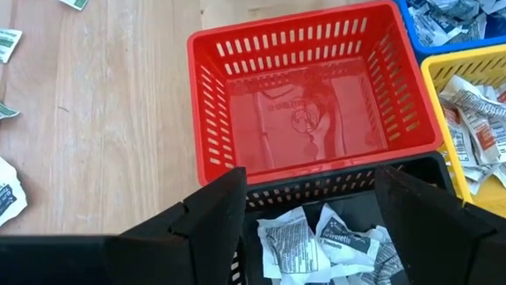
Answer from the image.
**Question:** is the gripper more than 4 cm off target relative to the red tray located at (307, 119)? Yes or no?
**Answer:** No

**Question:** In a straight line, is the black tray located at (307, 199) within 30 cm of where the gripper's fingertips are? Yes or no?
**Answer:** Yes

